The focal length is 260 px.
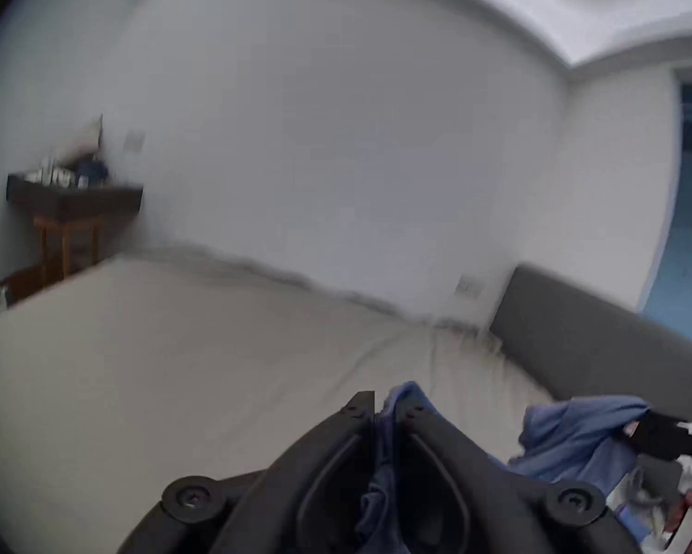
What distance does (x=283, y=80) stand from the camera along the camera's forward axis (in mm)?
1107

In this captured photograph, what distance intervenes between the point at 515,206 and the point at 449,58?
37.85 inches

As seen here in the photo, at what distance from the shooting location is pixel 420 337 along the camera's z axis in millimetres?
1206

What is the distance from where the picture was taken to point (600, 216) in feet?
2.771

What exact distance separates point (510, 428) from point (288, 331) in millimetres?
826

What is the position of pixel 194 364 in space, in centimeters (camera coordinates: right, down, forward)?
(-38.8, 21.2, 57.6)

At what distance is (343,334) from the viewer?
3.321ft

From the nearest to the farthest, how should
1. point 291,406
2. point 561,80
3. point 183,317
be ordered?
point 291,406
point 183,317
point 561,80

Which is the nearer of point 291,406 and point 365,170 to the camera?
point 291,406

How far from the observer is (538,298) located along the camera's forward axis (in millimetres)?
1122

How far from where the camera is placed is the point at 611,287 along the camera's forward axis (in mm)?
729

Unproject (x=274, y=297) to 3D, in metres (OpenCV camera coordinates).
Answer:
(-0.317, 0.088, 1.132)

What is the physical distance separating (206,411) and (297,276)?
3.150 feet

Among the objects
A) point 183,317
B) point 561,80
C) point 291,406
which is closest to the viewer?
point 291,406

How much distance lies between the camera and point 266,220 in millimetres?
1301

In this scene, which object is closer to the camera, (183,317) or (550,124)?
(183,317)

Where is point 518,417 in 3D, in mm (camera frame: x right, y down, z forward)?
(590, 502, 698)

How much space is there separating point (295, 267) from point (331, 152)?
0.612 metres

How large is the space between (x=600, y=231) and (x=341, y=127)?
1398 millimetres

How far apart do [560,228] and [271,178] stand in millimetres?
1594

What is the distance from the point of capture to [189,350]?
2.011 feet

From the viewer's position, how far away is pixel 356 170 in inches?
49.05

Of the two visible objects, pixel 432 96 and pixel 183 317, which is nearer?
pixel 183 317
